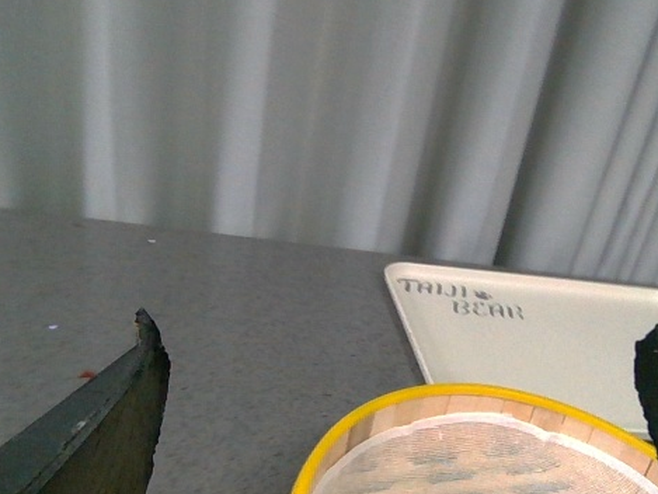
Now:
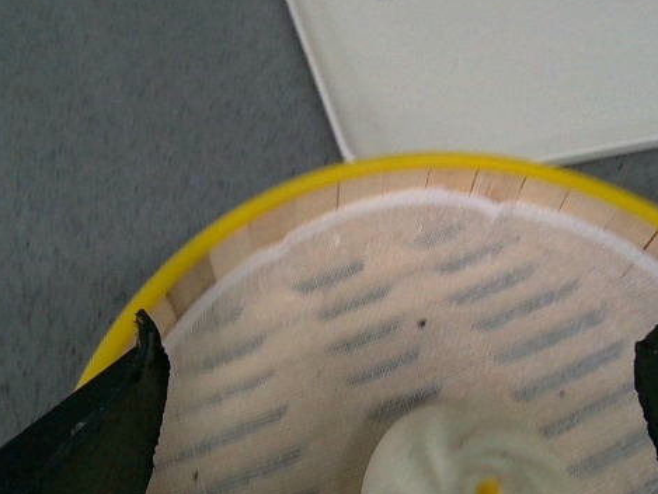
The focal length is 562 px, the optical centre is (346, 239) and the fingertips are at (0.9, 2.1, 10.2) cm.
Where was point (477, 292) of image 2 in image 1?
[532, 489]
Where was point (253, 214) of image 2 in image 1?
[398, 399]
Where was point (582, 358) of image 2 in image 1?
out of view
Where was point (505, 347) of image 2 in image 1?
out of view
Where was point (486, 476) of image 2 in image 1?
out of view
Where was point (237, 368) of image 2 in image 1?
out of view
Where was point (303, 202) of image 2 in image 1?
[427, 402]
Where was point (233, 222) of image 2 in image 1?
[387, 401]
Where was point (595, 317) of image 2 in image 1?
out of view
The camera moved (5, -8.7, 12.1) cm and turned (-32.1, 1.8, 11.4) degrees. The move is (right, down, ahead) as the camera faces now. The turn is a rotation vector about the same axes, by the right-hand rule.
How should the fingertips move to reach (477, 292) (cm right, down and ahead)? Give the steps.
In image 1: (532, 489)
Lens distortion: small
With the camera's turn undone = (532, 489) rotated by (32.1, -1.8, -11.4) degrees = (513, 123)
Disparity in y = 123 - 292 = -169 px
Pixels from centre = 123 - 239 = -116 px
Depth = (focal length * move down - pixels from centre * move ahead) / disparity = (562 * (-8.7) - (-116) * 12.1) / (-169) = (-4889.4 - (-1403.6)) / (-169) = -3485.8 / (-169) = 20.6 cm
Right of the camera = (x - centre x) * depth / focal length = (477 - 346) * 20.6 / 562 = 4.8 cm
Down from the camera = (y - centre y) * depth / focal length = (292 - 239) * 20.6 / 562 = 1.9 cm
From the fingertips = (right, down, depth) - fingertips = (4.8, 1.9, 20.6) - (0.9, 2.1, 10.2) = (3.9, -0.2, 10.4) cm
If I closed now, would that point be between the fingertips? no
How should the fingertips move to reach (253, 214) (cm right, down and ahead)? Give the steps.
In image 1: (398, 399)
Lens distortion: small
With the camera's turn undone = (398, 399) rotated by (32.1, -1.8, -11.4) degrees = (379, 66)
Disparity in y = 66 - 214 = -148 px
Pixels from centre = 66 - 239 = -173 px
Depth = (focal length * move down - pixels from centre * move ahead) / disparity = (562 * (-8.7) - (-173) * 12.1) / (-148) = (-4889.4 - (-2093.3)) / (-148) = -2796.1 / (-148) = 18.9 cm
Right of the camera = (x - centre x) * depth / focal length = (253 - 346) * 18.9 / 562 = -3.1 cm
Down from the camera = (y - centre y) * depth / focal length = (214 - 239) * 18.9 / 562 = -0.8 cm
From the fingertips = (right, down, depth) - fingertips = (-3.1, -0.8, 18.9) - (0.9, 2.1, 10.2) = (-4.0, -2.9, 8.7) cm
If I closed now, would that point be between the fingertips? no
